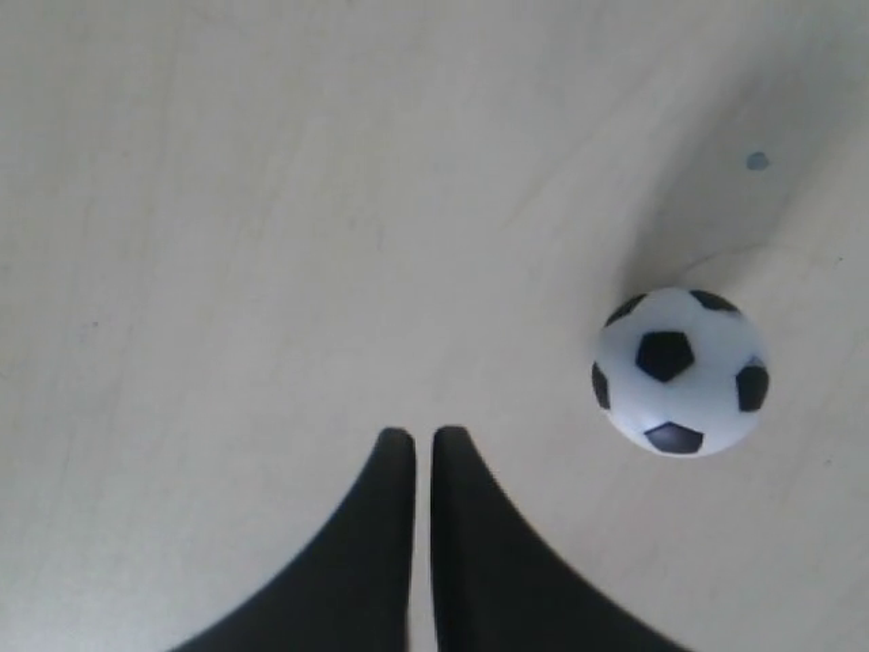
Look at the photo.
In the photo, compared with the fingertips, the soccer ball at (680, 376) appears higher.
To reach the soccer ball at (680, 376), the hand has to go right.
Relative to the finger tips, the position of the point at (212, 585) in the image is lower.
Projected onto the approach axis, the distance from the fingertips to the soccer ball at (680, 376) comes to 1 cm.
